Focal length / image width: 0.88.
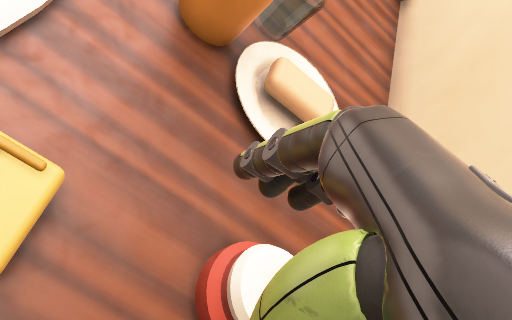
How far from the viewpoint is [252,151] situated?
0.672 feet

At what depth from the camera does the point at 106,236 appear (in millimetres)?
347

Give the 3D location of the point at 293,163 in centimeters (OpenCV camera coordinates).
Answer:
(1.4, 0.1, 17.1)

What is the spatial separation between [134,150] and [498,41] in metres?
0.461

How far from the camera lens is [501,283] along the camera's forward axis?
72 mm

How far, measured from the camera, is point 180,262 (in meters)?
0.376

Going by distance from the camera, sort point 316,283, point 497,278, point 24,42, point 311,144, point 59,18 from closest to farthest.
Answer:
point 497,278, point 316,283, point 311,144, point 24,42, point 59,18

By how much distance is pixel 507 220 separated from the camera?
83 millimetres

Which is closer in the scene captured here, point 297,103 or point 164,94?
point 164,94

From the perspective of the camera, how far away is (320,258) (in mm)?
101

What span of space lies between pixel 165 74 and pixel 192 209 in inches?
5.45

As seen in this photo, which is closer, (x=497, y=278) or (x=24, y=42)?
(x=497, y=278)

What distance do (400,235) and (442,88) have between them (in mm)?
563

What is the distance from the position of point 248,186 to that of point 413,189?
35.9cm

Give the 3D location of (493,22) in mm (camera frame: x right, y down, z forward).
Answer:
(311, -180, 593)

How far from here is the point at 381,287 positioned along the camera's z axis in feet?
0.302

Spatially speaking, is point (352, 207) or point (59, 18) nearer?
point (352, 207)

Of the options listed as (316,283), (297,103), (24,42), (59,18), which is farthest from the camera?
(297,103)

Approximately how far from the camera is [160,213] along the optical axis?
1.255 ft

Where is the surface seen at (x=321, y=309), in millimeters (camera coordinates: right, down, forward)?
(14, 32, 97)

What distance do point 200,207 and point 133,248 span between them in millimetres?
75

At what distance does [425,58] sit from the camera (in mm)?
676

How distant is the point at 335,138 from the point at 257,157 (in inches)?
2.64
